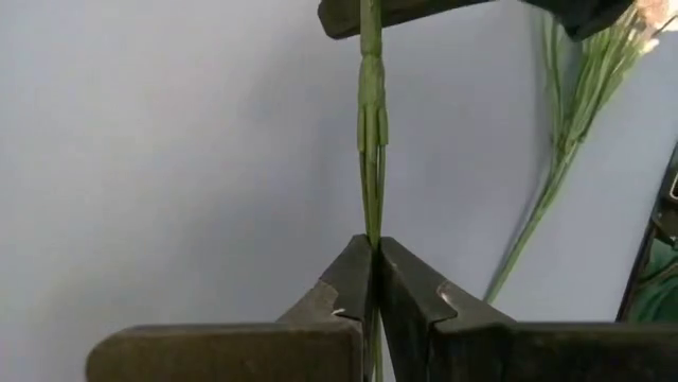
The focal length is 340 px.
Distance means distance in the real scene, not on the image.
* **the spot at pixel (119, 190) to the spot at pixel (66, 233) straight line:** 2.4 centimeters
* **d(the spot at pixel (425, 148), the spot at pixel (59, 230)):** 17.8 centimeters
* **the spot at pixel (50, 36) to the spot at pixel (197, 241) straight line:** 9.3 centimeters
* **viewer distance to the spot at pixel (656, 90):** 32.6 centimeters
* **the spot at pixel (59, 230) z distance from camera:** 12.7 centimeters
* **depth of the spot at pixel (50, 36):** 12.5 centimeters
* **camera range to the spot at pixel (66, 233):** 12.8 centimeters
